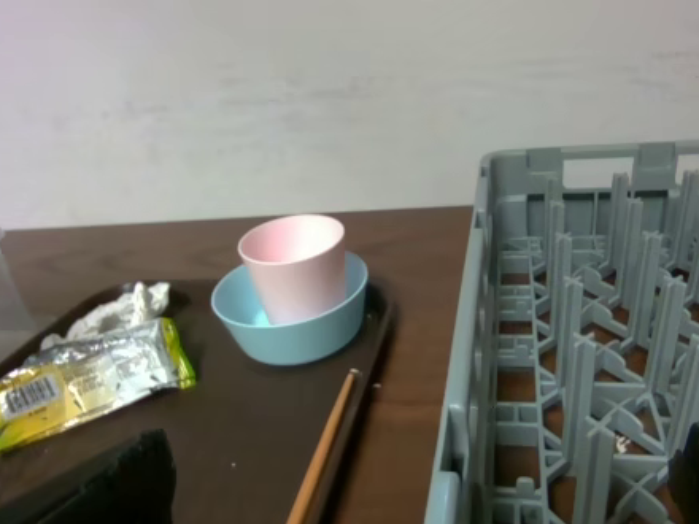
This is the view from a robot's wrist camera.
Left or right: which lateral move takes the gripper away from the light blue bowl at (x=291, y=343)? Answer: right
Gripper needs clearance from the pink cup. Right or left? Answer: right
